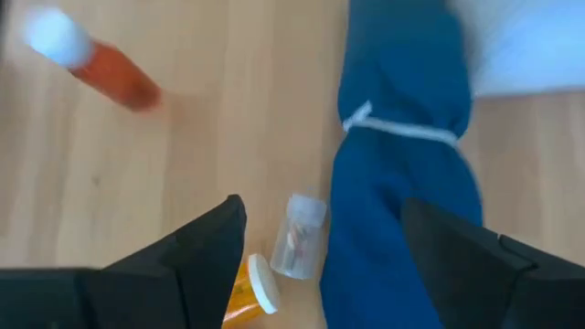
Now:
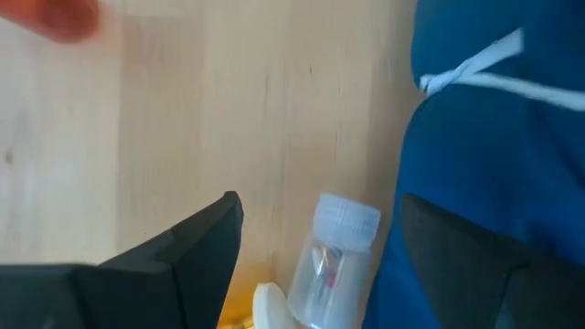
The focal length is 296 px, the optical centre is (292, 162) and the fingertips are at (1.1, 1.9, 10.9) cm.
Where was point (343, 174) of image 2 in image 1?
[304, 180]
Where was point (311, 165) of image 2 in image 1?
[284, 176]
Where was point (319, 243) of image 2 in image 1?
[290, 226]
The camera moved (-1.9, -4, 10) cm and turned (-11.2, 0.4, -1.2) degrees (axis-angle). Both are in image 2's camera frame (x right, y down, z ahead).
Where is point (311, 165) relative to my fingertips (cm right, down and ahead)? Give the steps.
In image 1: (284, 176)
Lens distortion: small
With the camera's turn undone = (284, 176) rotated by (11.2, -0.4, 1.2) degrees = (282, 118)
Parallax in y = 118 - 165 = -47 px
Pixels from centre = 118 - 162 = -44 px
Depth = (focal length × move down - pixels from centre × move ahead) / parallax = (296 × (-4) - (-44) × 10) / (-47) = (-1184 - (-440)) / (-47) = -744 / (-47) = 15.8 cm
Right of the camera = (x - centre x) × depth / focal length = (311 - 292) × 15.8 / 296 = 1.0 cm
Down from the camera = (y - centre y) × depth / focal length = (165 - 162) × 15.8 / 296 = 0.2 cm
Offset = (right, down, depth) - fingertips = (1.0, 0.2, 15.8) - (1.1, 1.9, 10.9) = (-0.1, -1.7, 4.9) cm
If I closed now, would that point be between the fingertips? no
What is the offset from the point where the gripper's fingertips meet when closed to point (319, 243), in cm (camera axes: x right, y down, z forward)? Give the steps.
In image 1: (290, 226)
Lens distortion: small
With the camera's turn undone = (290, 226) rotated by (11.2, -0.4, 1.2) degrees = (287, 167)
Parallax in y = 167 - 243 = -76 px
Pixels from centre = 167 - 162 = 5 px
Depth = (focal length × move down - pixels from centre × move ahead) / parallax = (296 × (-4) - 5 × 10) / (-76) = (-1184 - 50) / (-76) = -1234 / (-76) = 16.2 cm
Right of the camera = (x - centre x) × depth / focal length = (319 - 292) × 16.2 / 296 = 1.5 cm
Down from the camera = (y - centre y) × depth / focal length = (243 - 162) × 16.2 / 296 = 4.4 cm
Offset = (right, down, depth) - fingertips = (1.5, 4.4, 16.2) - (1.1, 1.9, 10.9) = (0.4, 2.5, 5.3) cm
If I closed now, would that point be between the fingertips? no
